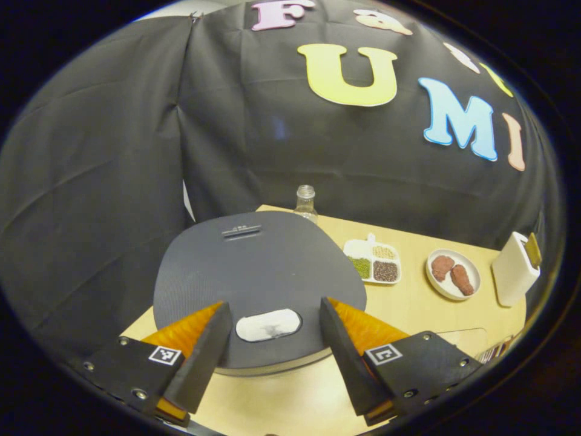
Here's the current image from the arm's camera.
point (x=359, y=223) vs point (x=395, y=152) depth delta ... 125mm
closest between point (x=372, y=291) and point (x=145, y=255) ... point (x=372, y=291)
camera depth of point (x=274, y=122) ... 620mm
